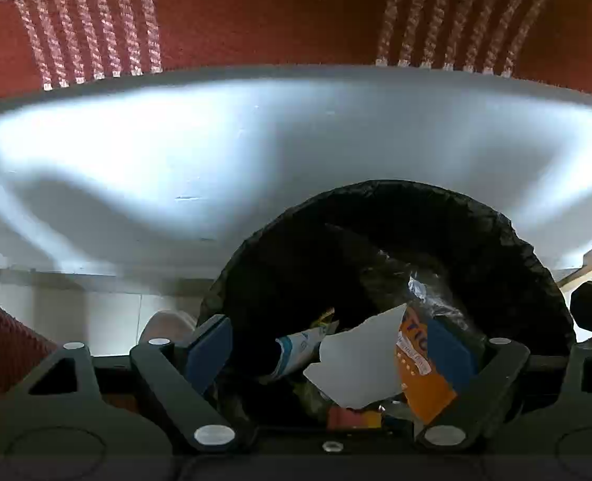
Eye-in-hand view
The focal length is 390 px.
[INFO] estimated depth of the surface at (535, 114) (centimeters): 29.5
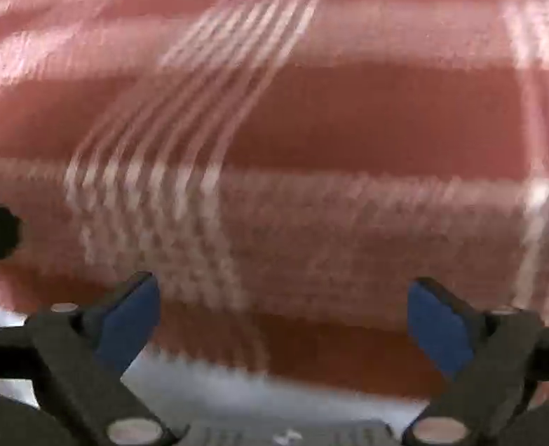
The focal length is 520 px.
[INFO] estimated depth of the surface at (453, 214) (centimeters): 17.9
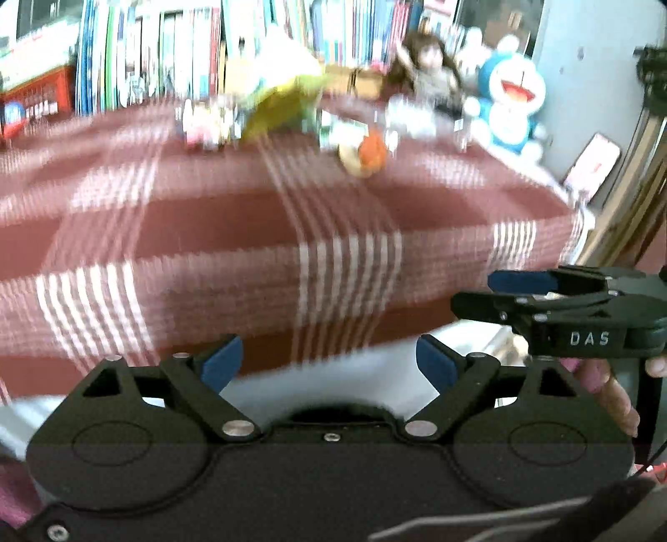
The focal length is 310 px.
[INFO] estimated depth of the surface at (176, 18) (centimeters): 48.9
